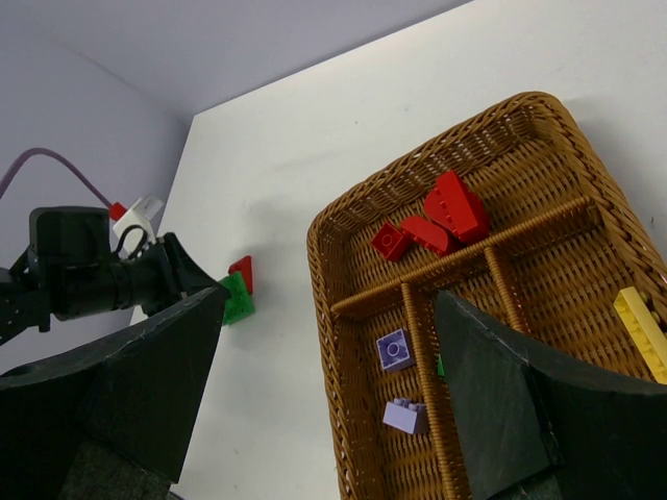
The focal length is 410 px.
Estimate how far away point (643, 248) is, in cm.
27.8
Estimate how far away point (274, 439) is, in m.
0.495
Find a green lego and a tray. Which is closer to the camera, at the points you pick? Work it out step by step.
Green lego: pixel (240, 306), depth ≈ 58.5 cm
Tray: pixel (568, 244), depth ≈ 35.5 cm
Depths: 35.5 < 58.5
Closer: tray
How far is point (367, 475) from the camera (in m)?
0.369
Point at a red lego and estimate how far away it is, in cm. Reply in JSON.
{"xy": [390, 242], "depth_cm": 44.9}
